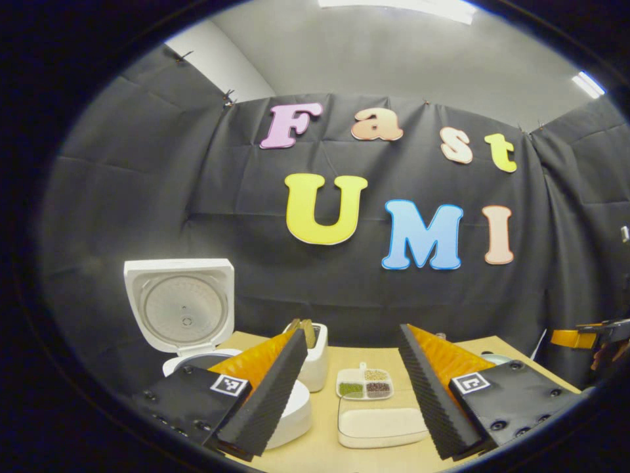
(1) Length of the straight line joining point x=462, y=311 and point x=343, y=359? In inches, please. Roughly is fine. Reply in plain English.
Solution: Measured point to point, point x=462, y=311 and point x=343, y=359 are 24 in apart.
(2) Between point x=499, y=163 and point x=491, y=248, how far is it? In inches, please. Roughly is fine. Reply in plain English.
Solution: distance from point x=491, y=248 to point x=499, y=163 is roughly 22 in
(3) Is point x=179, y=274 nearer to the camera than point x=462, y=311, or the other way round? Reply in plain English.
Solution: In this photo, of point x=462, y=311 and point x=179, y=274, the one closer to the camera is point x=179, y=274.
